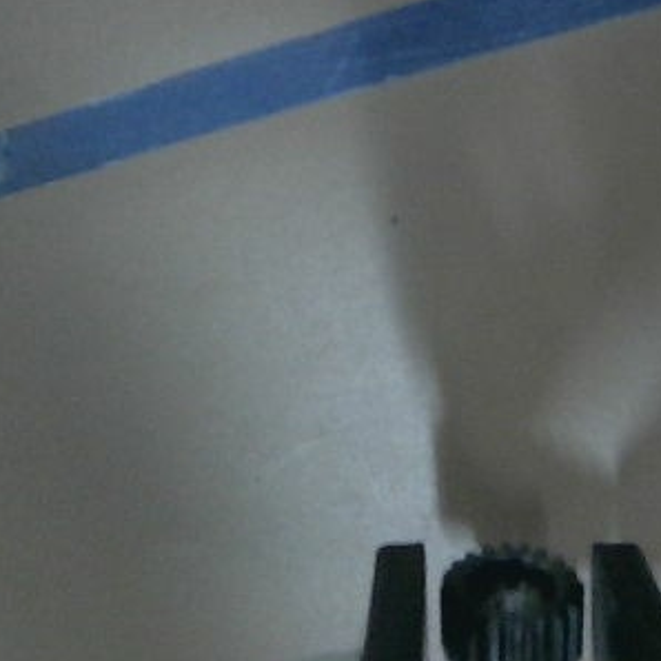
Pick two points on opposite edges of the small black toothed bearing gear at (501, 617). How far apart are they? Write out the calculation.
True size ≈ 2.0 cm
Opposite edges: (442, 617), (582, 617)
Apparent size = 582 - 442 = 140 px
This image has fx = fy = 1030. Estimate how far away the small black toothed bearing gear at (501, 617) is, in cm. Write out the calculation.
Distance from the camera = focal length * true size / apparent size = 1030 * 2.0 / 140 = 14.7 cm
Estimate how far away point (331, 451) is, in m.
0.173
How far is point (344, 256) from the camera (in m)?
0.164
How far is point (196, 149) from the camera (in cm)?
16.4
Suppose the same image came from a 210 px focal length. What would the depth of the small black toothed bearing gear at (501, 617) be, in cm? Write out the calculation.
Distance from the camera = focal length * true size / apparent size = 210 * 2.0 / 140 = 3.0 cm
